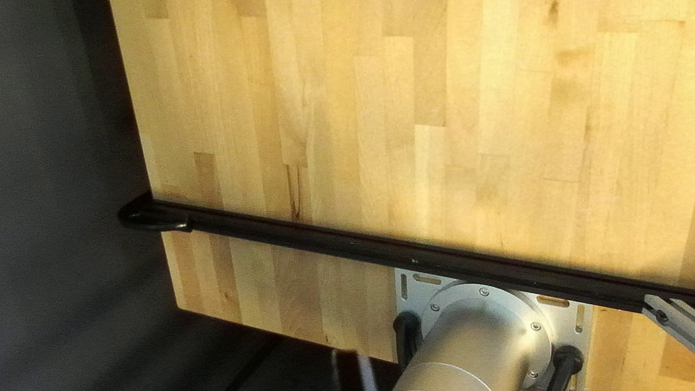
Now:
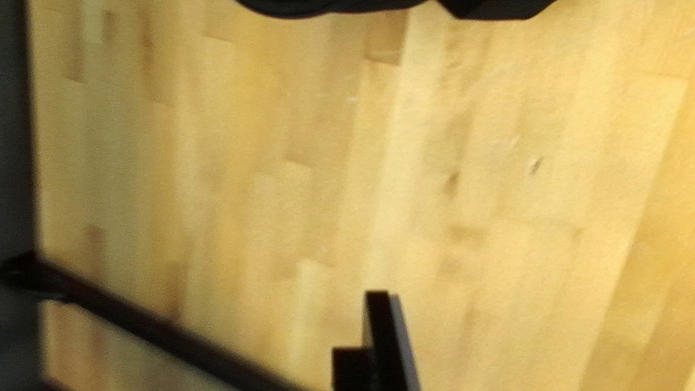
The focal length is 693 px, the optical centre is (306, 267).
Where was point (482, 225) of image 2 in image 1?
[587, 43]
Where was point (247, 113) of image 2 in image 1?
[339, 2]
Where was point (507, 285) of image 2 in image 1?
[620, 92]
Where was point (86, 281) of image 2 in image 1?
[202, 206]
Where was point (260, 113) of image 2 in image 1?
out of view
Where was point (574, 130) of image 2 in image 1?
out of view
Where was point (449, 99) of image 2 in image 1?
out of view
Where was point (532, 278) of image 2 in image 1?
[643, 79]
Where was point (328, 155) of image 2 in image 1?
[426, 19]
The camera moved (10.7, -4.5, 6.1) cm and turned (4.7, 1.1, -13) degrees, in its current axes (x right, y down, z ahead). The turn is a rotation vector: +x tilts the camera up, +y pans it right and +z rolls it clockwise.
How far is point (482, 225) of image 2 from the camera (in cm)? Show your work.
In image 1: (587, 43)
Lens distortion: small
Without the rotation = (587, 43) rotated by (-4.7, -1.1, 13) degrees = (602, 170)
Shift in x = 602 - 482 = 120 px
Pixels from centre = 602 - 306 = 296 px
Depth = (focal length * move right - pixels from centre * move ahead) / shift = (693 * 10.7 - 296 * 6.1) / 120 = (7415.1 - 1805.6) / 120 = 5609.5 / 120 = 46.7 cm
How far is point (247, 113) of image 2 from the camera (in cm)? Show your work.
In image 1: (339, 2)
Lens distortion: small
Without the rotation = (339, 2) rotated by (-4.7, -1.1, 13) degrees = (376, 77)
Shift in x = 376 - 247 = 129 px
Pixels from centre = 376 - 306 = 70 px
Depth = (focal length * move right - pixels from centre * move ahead) / shift = (693 * 10.7 - 70 * 6.1) / 129 = (7415.1 - 427) / 129 = 6988.1 / 129 = 54.2 cm
